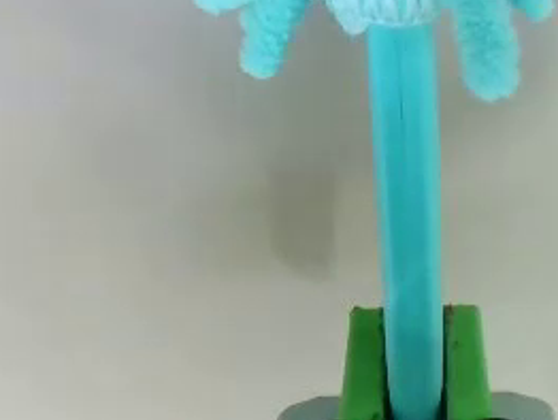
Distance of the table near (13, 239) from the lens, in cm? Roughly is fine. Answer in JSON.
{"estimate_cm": 22}

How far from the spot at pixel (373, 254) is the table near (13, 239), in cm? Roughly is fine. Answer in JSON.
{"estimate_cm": 10}

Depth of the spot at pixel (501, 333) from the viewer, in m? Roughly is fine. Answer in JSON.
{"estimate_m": 0.21}

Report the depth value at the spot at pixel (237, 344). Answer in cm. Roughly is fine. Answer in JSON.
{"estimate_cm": 22}

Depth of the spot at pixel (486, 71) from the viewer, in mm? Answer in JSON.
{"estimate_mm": 112}

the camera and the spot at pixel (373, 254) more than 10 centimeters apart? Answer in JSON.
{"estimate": true}

